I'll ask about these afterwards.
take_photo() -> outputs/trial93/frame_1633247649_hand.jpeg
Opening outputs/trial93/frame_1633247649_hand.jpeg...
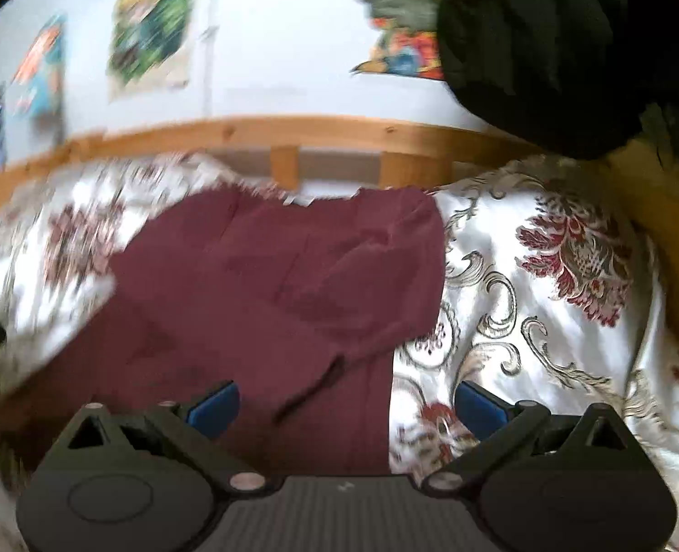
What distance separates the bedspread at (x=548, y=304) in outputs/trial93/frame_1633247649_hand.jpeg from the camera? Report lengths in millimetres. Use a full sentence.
In camera coordinates, the bedspread at (x=548, y=304) in outputs/trial93/frame_1633247649_hand.jpeg has a depth of 272 millimeters.

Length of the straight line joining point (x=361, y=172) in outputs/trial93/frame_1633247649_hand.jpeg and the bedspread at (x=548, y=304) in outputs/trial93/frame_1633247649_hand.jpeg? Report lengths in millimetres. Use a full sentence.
The real-world distance between point (x=361, y=172) in outputs/trial93/frame_1633247649_hand.jpeg and the bedspread at (x=548, y=304) in outputs/trial93/frame_1633247649_hand.jpeg is approximately 396 millimeters.

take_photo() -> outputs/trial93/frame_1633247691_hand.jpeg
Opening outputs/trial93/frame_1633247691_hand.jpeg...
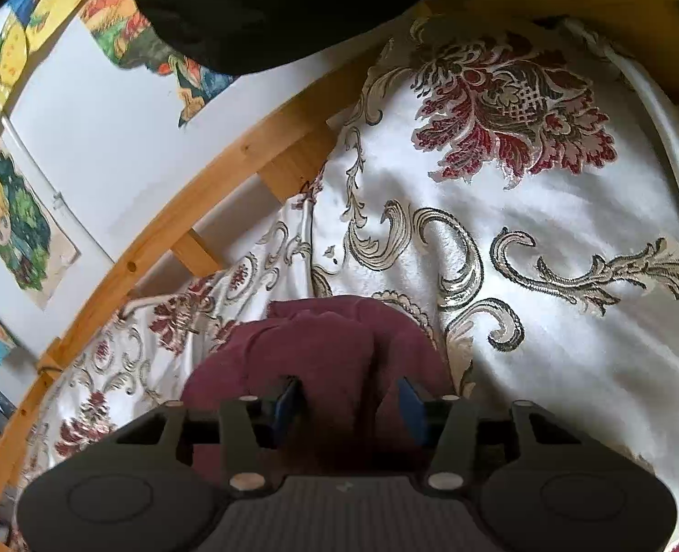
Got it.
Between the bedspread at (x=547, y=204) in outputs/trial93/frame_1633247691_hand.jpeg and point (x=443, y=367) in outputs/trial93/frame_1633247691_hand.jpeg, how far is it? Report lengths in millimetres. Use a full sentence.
Measured point to point, point (x=443, y=367) in outputs/trial93/frame_1633247691_hand.jpeg and the bedspread at (x=547, y=204) in outputs/trial93/frame_1633247691_hand.jpeg are 109 millimeters apart.

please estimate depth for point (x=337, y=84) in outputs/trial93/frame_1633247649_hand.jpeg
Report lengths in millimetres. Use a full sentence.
The depth of point (x=337, y=84) in outputs/trial93/frame_1633247649_hand.jpeg is 552 millimeters.

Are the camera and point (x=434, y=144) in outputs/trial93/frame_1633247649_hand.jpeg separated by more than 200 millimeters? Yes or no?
Yes.

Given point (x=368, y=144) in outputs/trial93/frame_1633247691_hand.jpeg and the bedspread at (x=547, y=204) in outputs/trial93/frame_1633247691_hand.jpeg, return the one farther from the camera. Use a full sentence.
Of point (x=368, y=144) in outputs/trial93/frame_1633247691_hand.jpeg and the bedspread at (x=547, y=204) in outputs/trial93/frame_1633247691_hand.jpeg, the more remote from the camera is point (x=368, y=144) in outputs/trial93/frame_1633247691_hand.jpeg.

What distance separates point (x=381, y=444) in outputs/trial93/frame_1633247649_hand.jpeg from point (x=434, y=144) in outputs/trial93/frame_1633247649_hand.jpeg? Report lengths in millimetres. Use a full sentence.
The straight-line distance between point (x=381, y=444) in outputs/trial93/frame_1633247649_hand.jpeg and point (x=434, y=144) in outputs/trial93/frame_1633247649_hand.jpeg is 461 millimeters.

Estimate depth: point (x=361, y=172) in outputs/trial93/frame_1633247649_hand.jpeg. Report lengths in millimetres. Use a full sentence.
The distance between the camera and point (x=361, y=172) in outputs/trial93/frame_1633247649_hand.jpeg comes out to 570 millimeters.

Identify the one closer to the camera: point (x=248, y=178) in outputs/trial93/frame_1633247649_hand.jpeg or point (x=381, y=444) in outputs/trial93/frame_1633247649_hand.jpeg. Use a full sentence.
Between point (x=248, y=178) in outputs/trial93/frame_1633247649_hand.jpeg and point (x=381, y=444) in outputs/trial93/frame_1633247649_hand.jpeg, the one that comes first in depth is point (x=381, y=444) in outputs/trial93/frame_1633247649_hand.jpeg.

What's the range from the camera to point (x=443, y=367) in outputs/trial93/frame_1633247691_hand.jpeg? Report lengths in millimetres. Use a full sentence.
Point (x=443, y=367) in outputs/trial93/frame_1633247691_hand.jpeg is at a depth of 156 millimeters.

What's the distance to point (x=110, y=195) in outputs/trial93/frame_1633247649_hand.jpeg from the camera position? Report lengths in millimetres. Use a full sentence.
The image puts point (x=110, y=195) in outputs/trial93/frame_1633247649_hand.jpeg at a depth of 478 millimeters.

